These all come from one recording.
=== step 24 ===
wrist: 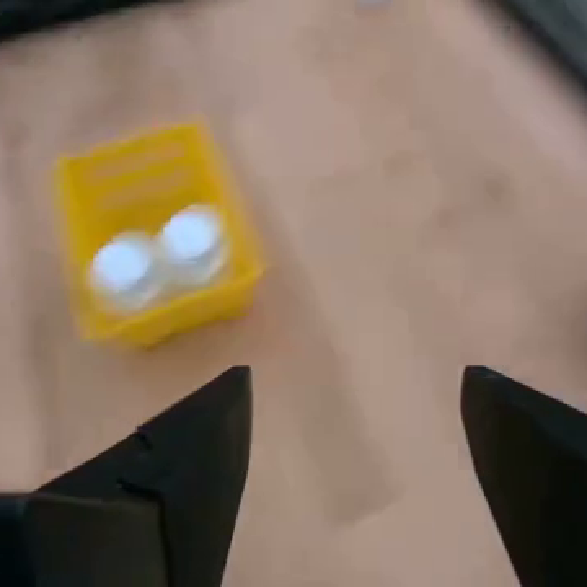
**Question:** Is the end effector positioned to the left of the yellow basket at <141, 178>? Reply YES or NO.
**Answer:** NO

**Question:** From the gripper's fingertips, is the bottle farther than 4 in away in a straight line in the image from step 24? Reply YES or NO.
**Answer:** YES

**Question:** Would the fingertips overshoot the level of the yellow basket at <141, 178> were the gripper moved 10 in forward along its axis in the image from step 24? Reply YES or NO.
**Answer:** NO

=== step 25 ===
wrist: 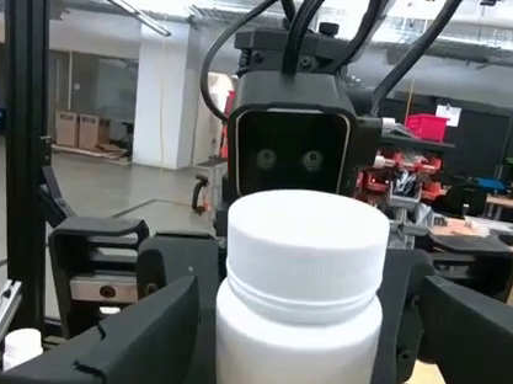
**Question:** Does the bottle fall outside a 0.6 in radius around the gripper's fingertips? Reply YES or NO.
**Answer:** YES

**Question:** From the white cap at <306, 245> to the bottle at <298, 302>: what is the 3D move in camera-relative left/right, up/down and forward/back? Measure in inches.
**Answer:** Left 0.1 in; down 0.4 in; forward 0.1 in

